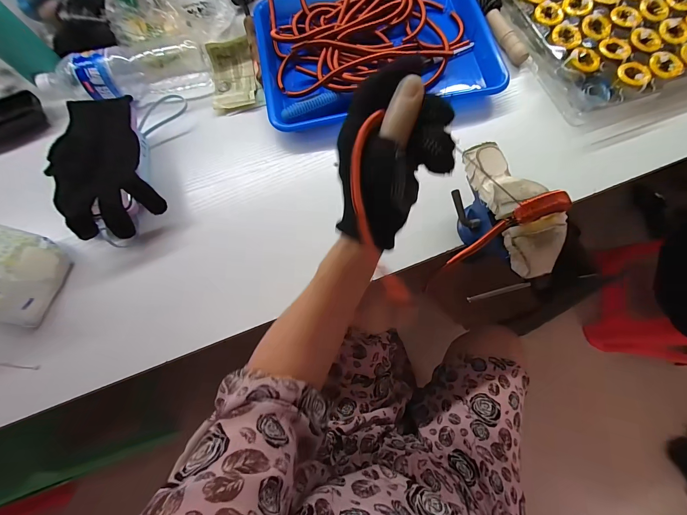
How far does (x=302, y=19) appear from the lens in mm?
461

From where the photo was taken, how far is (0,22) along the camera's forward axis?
398mm

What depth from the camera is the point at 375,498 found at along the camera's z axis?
0.255 metres

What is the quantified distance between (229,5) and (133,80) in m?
0.190

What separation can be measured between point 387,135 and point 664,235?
58.11 inches

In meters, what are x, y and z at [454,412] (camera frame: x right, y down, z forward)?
(0.186, 0.260, 0.494)

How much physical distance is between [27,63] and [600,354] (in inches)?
63.96

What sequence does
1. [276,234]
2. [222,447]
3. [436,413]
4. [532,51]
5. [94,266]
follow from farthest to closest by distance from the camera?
[276,234]
[436,413]
[532,51]
[94,266]
[222,447]

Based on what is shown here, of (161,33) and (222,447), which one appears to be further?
(161,33)

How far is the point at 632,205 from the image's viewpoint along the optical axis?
1.189 m

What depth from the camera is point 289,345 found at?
281 millimetres

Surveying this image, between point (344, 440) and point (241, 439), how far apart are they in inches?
9.04

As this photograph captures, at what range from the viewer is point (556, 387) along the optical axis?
3.442 ft

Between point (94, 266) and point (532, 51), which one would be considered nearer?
point (94, 266)

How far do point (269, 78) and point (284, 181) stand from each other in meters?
0.236

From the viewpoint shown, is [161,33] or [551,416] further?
[551,416]

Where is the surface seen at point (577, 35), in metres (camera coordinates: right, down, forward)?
(0.323, -0.307, 0.407)

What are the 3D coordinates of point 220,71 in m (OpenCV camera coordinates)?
(-0.193, -0.291, 0.461)

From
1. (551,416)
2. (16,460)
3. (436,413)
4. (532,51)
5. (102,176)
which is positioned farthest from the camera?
(551,416)

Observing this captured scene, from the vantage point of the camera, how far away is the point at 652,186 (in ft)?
3.673

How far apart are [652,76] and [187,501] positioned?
2.130 ft

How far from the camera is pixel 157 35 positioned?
0.420 meters

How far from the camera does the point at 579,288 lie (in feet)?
2.472
